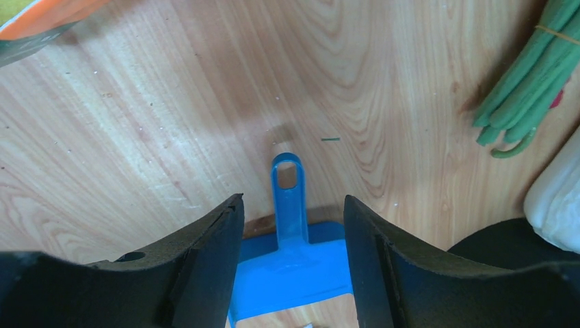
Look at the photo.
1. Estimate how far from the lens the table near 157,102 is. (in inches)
Approximately 6.3 in
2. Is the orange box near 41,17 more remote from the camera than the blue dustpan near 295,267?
No
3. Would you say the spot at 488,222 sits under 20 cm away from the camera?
No
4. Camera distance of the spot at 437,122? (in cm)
Approximately 21.6 cm
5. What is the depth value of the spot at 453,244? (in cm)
Approximately 30.5 cm
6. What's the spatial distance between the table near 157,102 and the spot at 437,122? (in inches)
Approximately 7.4 in
